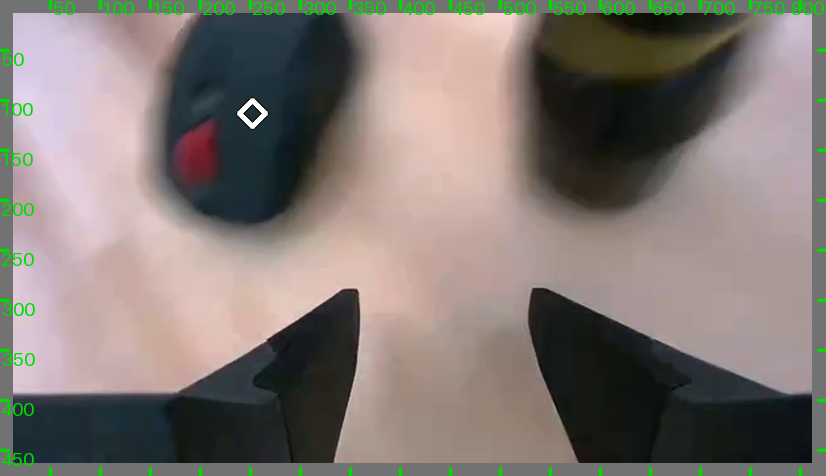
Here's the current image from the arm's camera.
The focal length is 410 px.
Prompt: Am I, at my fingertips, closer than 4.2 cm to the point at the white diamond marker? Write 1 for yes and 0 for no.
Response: 0

